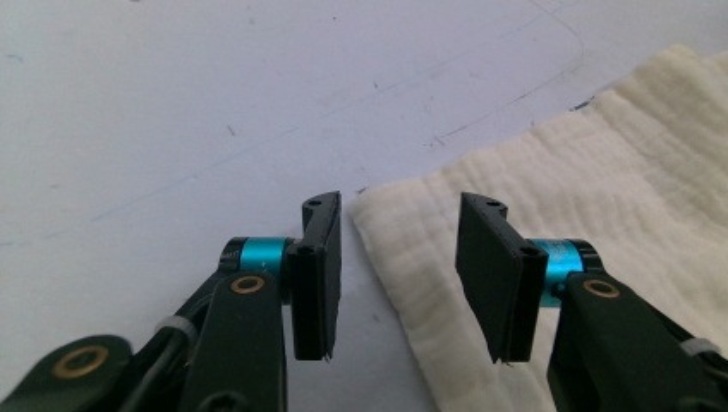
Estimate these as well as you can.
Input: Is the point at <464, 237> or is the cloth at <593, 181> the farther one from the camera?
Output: The cloth at <593, 181>
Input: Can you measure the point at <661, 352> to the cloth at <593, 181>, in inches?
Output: 4.6 inches
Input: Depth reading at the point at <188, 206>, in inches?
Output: 4.8 inches
